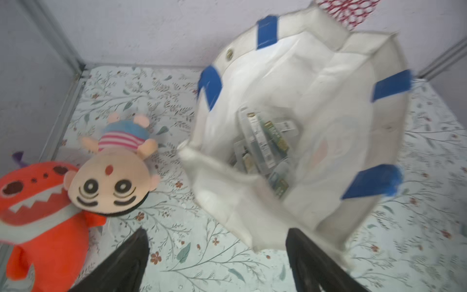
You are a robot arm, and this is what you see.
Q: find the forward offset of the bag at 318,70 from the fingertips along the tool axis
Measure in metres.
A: The bag at 318,70 is 0.248 metres ahead.
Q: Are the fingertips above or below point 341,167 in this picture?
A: The fingertips appear below point 341,167 in the picture.
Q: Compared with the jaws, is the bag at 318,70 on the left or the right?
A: Right for the bag at 318,70.
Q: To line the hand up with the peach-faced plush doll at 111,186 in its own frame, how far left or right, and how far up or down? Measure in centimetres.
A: It's 16.3 centimetres left and 7.1 centimetres down.
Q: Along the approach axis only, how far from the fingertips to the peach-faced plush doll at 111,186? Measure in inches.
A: Estimated 5.0 inches.
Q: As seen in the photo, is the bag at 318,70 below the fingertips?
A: No.
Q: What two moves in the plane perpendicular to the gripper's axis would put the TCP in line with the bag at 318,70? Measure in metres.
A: It's 0.170 metres right and 0.068 metres up.
